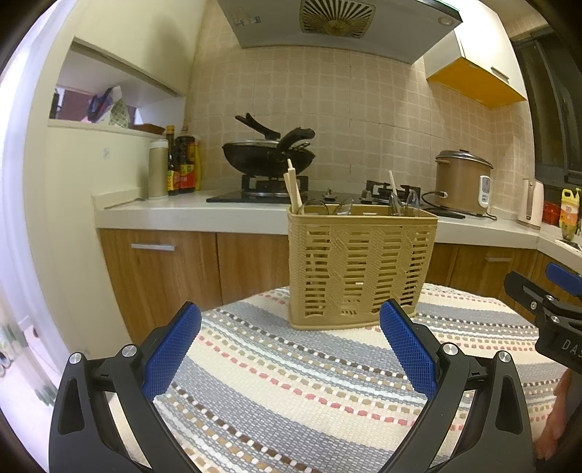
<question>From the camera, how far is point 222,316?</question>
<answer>approximately 28.2 cm</answer>
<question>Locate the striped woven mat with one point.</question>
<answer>291,382</answer>
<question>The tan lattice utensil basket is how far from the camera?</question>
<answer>approximately 24.1 cm</answer>
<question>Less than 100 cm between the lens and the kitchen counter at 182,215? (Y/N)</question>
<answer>Y</answer>
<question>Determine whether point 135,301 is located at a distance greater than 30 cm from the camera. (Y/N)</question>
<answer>Y</answer>
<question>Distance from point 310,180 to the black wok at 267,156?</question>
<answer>approximately 42.8 cm</answer>
